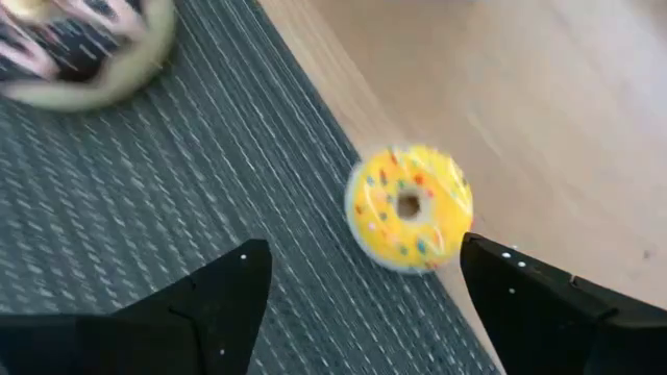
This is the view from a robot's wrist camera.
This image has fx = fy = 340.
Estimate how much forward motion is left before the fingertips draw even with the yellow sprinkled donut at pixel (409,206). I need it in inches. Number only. 0.7
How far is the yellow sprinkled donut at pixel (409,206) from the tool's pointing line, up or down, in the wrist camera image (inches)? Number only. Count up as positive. 0.3
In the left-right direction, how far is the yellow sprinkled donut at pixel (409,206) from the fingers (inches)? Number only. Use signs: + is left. -0.6
